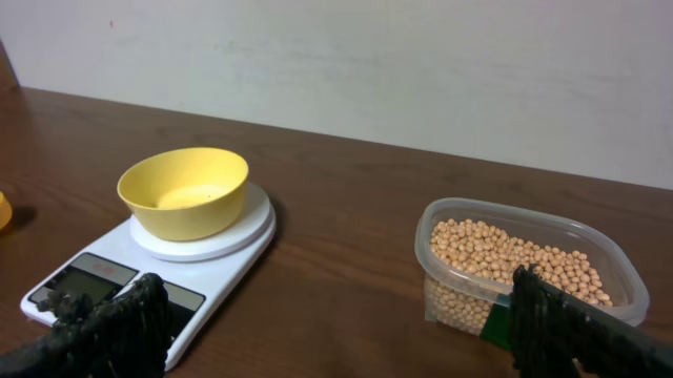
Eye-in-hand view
Operator: Would the robot find the pale yellow bowl at x=181, y=189 too wide for its fingers, which open to 10 inches? True or false?
Robot: False.
Operator: To drag the pale yellow bowl at x=181, y=189 across to the white scale at x=202, y=266, does it go up or down in the image?
Robot: Down.
Operator: To be centred horizontally in the shot, must the pale yellow bowl at x=181, y=189 move to the right or to the left?
Robot: Right.
